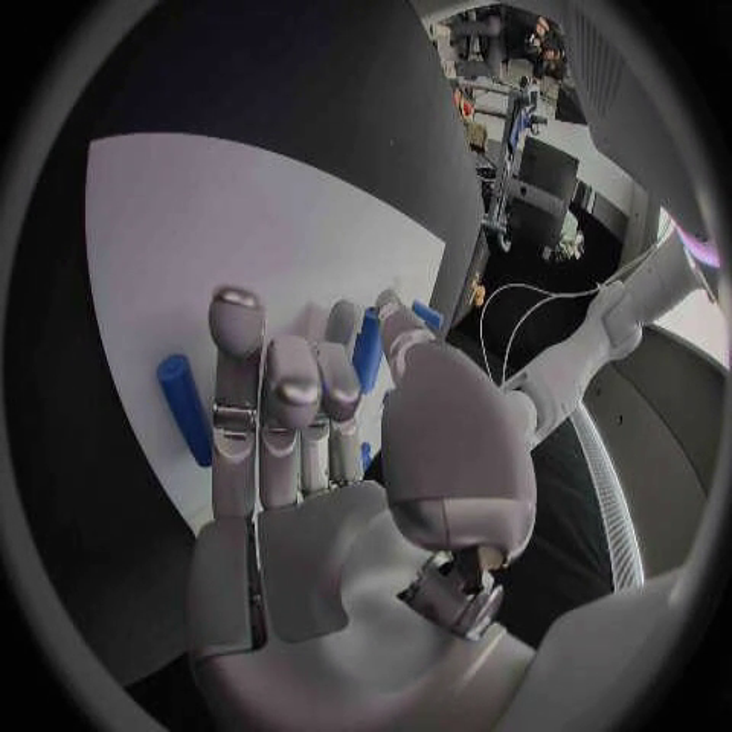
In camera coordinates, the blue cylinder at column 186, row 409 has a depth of 6.8 centimeters.
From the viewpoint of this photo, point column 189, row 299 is 6.8 centimeters away.
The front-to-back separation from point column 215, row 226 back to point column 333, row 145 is 2.6 centimeters.
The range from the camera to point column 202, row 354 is 8.1 centimeters.
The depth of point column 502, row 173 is 72.3 centimeters.
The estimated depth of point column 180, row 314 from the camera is 6.6 centimeters.
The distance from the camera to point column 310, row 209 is 9.8 centimeters.
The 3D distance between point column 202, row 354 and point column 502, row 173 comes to 129.7 centimeters.
